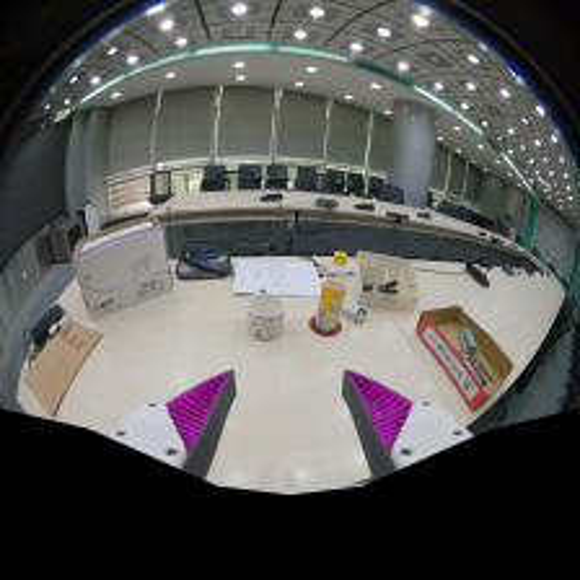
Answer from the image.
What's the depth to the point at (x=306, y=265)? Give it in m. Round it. ~0.9 m
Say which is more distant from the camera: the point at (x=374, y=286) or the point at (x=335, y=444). the point at (x=374, y=286)
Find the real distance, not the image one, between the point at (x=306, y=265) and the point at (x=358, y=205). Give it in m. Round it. ~1.5 m
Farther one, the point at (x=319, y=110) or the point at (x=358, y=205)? the point at (x=319, y=110)
